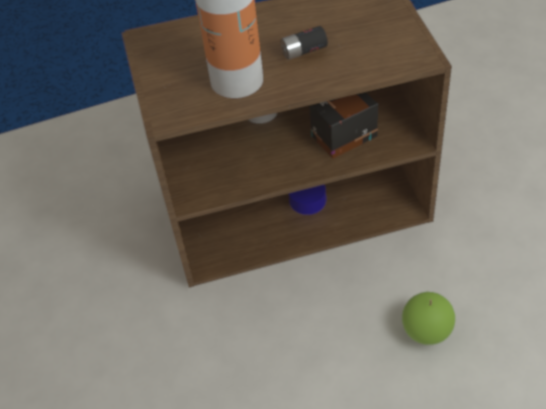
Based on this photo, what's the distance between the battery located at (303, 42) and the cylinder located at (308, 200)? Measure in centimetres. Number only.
27.7
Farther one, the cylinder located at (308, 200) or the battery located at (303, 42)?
cylinder
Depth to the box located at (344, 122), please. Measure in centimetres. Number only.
99.1
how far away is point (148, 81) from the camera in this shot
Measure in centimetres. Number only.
93.8
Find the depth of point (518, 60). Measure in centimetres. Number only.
134.2
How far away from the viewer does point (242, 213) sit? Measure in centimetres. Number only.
116.4
